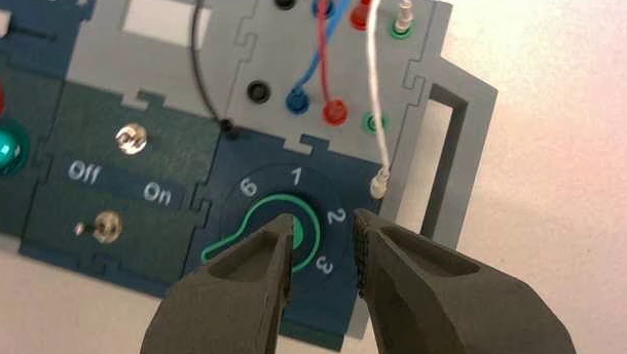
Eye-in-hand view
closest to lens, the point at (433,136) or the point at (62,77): the point at (62,77)
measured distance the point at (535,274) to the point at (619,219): 75mm
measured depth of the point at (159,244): 254mm
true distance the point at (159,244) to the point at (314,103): 121mm
